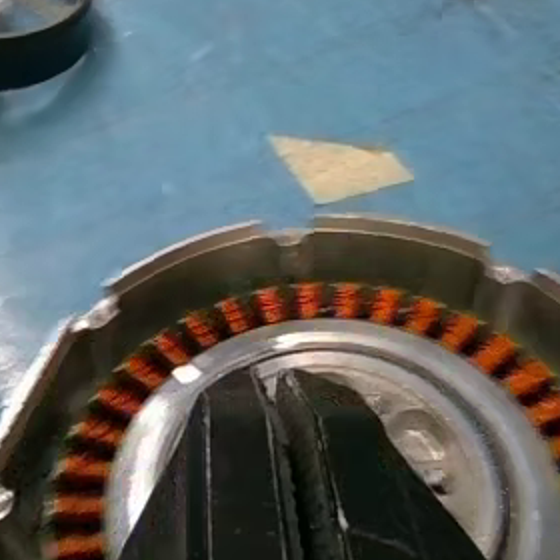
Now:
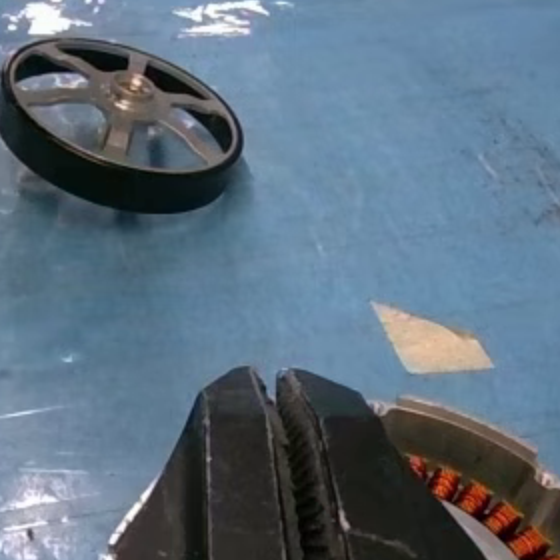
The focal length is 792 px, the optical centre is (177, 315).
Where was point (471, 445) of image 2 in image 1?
[407, 256]
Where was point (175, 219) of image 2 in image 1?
[32, 92]
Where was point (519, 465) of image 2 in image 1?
[467, 265]
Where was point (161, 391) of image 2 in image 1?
[43, 283]
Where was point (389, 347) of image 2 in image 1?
[293, 181]
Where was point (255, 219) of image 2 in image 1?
[126, 73]
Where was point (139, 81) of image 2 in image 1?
out of view
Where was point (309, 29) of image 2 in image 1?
out of view
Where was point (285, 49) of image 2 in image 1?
out of view
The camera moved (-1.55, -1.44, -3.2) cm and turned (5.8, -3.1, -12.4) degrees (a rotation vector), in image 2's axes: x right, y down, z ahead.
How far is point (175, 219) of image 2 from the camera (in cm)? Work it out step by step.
In image 1: (32, 92)
Lens distortion: small
Without the rotation = (32, 92) rotated by (-5.8, 3.1, 12.4) degrees = (120, 157)
Disparity in y = 157 - 219 = -62 px
Pixels from centre = 157 - 315 = -158 px
Depth = (focal length * move down - pixels from centre * move ahead) / disparity = (792 * (-1.44) - (-158) * (-3.2)) / (-62) = (-1140.48 - 505.6) / (-62) = -1646.08 / (-62) = 26.5 cm
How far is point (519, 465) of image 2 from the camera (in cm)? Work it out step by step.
In image 1: (467, 265)
Lens distortion: small
Without the rotation = (467, 265) rotated by (-5.8, 3.1, 12.4) degrees = (513, 414)
Disparity in y = 414 - 465 = -51 px
Pixels from centre = 414 - 315 = 99 px
Depth = (focal length * move down - pixels from centre * move ahead) / disparity = (792 * (-1.44) - 99 * (-3.2)) / (-51) = (-1140.48 - (-316.8)) / (-51) = -823.68 / (-51) = 16.2 cm
